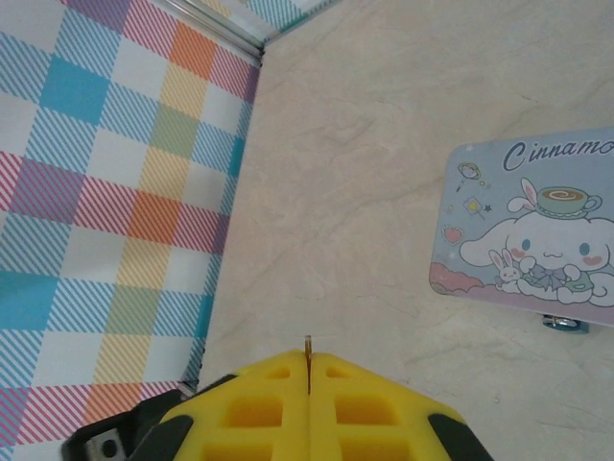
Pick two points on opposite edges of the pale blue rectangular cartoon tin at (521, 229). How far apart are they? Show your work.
Physical size ≈ 12.7 cm
Opposite edges: (521, 138), (521, 307)
Size in the image = 307 - 138 = 169 px
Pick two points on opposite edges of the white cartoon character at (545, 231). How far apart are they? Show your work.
Physical size ≈ 7.7 cm
Opposite edges: (533, 295), (554, 187)
Size in the image = √((554 - 533)² + (295 - 187)²) = 110 px
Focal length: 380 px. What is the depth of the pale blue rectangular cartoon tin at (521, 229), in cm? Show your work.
Depth = focal length × physical size / size in the image = 380 × 12.7 / 169 = 28.6 cm
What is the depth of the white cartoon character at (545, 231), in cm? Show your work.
Depth = focal length × physical size / size in the image = 380 × 7.7 / 110 = 26.6 cm
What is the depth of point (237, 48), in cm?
82.4
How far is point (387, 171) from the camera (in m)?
0.474
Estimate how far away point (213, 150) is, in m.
0.793
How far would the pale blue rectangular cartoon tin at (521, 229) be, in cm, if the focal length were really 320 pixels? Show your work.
Depth = focal length × physical size / size in the image = 320 × 12.7 / 169 = 24.0 cm
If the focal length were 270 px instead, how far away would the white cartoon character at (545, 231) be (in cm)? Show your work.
Depth = focal length × physical size / size in the image = 270 × 7.7 / 110 = 18.9 cm
